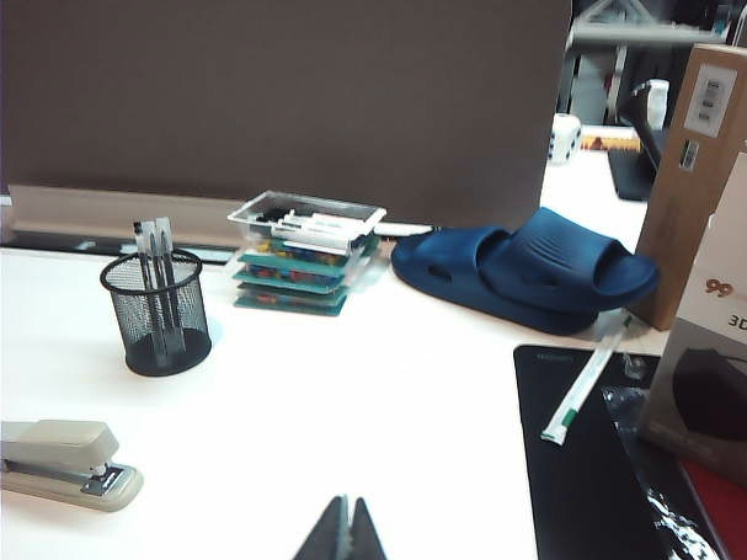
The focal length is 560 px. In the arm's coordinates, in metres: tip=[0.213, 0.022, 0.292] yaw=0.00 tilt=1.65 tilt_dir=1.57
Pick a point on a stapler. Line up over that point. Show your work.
Stapler: pixel (63, 460)
Going straight down, the gripper lands: below the image
Error right in the image ≈ -0.229 m
Error up in the image ≈ 0.225 m
Image right, in the arm's axes = (cos(yaw), sin(yaw)) = (cos(0.00), sin(0.00)) = (1.000, 0.000)
Image up, in the arm's axes = (-sin(yaw), cos(yaw)) = (0.000, 1.000)
Move = error right * image right + error up * image up = -0.229 * (1.000, 0.000) + 0.225 * (0.000, 1.000) = (-0.229, 0.225) m
New position = tip + move = (0.213, 0.022) + (-0.229, 0.225) = (-0.016, 0.247) m
Length of the move = sqrt((-0.229)^2 + 0.225^2) = 0.321 m
Lined up before the move (within 0.02 m)? 0.321 >= 0.02, so no
